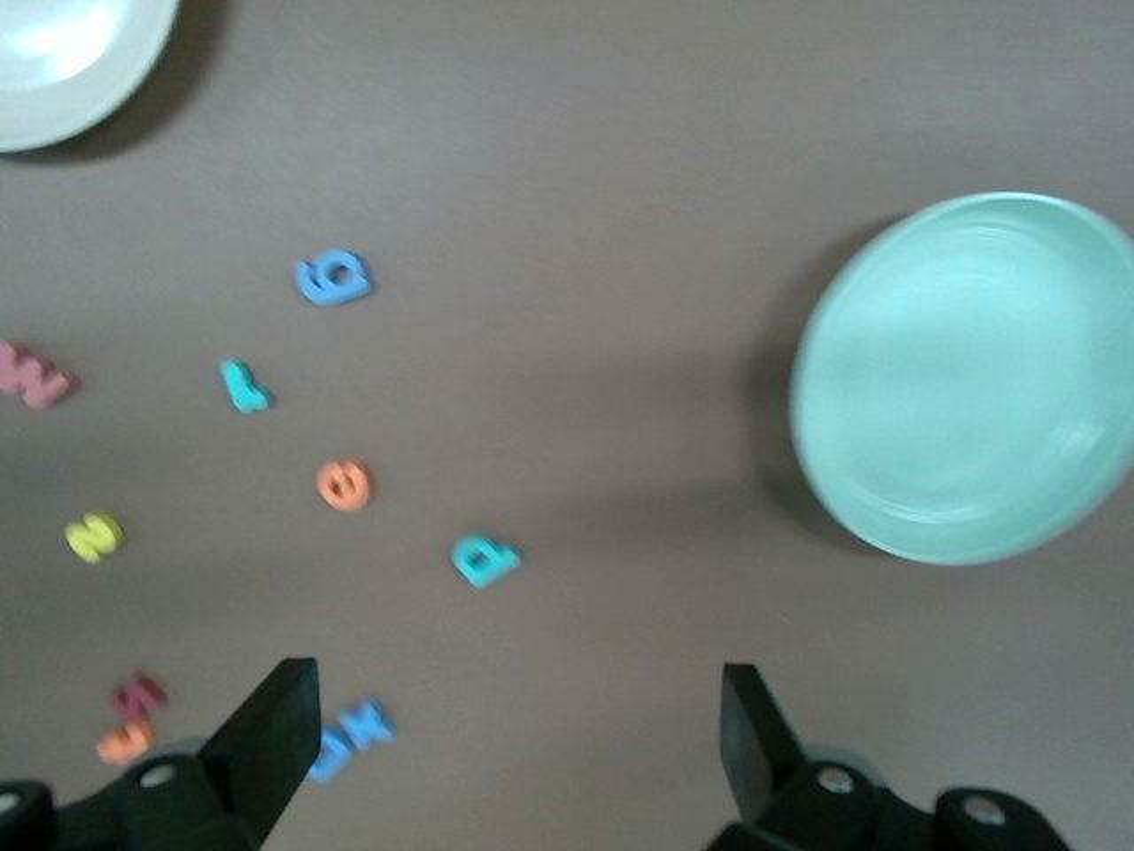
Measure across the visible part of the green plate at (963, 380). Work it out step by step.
Actual size ≈ 20.0 cm
Edges: (962, 199), (962, 564)
Size in pixels = 564 − 199 = 365 px
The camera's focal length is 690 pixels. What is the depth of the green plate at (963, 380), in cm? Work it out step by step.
Distance from the camera = focal length × actual size / size in pixels = 690 × 20.0 / 365 = 37.8 cm
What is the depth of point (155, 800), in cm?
10.0
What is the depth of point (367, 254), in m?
0.353
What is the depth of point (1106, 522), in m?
0.409
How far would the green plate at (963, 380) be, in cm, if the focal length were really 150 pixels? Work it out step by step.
Distance from the camera = focal length × actual size / size in pixels = 150 × 20.0 / 365 = 8.2 cm
